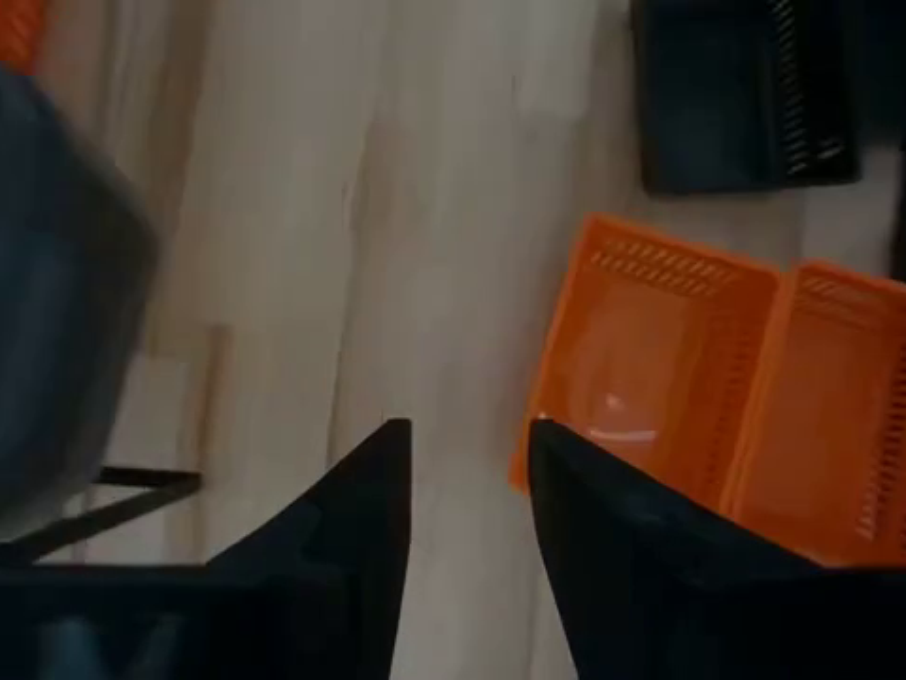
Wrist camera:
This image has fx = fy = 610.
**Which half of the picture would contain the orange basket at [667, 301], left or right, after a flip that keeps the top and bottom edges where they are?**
left

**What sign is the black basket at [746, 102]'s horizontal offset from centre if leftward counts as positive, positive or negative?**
negative

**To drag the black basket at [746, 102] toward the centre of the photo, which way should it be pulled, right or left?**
left

